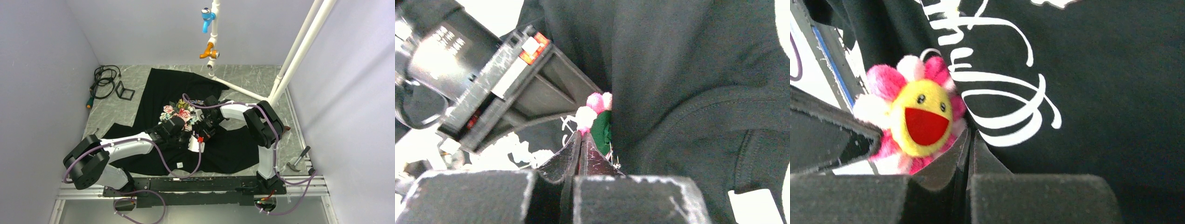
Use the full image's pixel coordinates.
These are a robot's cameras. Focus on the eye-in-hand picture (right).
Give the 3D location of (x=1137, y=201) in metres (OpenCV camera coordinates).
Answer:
(0.060, 0.036, 0.097)

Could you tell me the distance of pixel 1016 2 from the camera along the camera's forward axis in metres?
0.10

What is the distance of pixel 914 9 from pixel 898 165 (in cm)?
9.1

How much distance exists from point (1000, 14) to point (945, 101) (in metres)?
0.05

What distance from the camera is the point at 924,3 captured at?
122 millimetres

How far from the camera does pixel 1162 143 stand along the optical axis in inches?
3.26

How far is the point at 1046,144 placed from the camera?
11.7 cm

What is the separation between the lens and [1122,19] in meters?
0.08

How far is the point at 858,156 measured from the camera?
10.2 cm

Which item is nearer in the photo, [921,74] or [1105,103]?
[1105,103]

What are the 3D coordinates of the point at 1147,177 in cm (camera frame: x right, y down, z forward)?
(6.0, 2.5, 9.1)

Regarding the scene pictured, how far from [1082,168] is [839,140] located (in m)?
0.11

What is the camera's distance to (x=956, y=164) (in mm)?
90

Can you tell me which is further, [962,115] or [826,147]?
[962,115]

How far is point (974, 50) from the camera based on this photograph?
0.12m

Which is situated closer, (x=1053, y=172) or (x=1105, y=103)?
(x=1105, y=103)

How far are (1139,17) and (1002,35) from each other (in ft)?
0.18
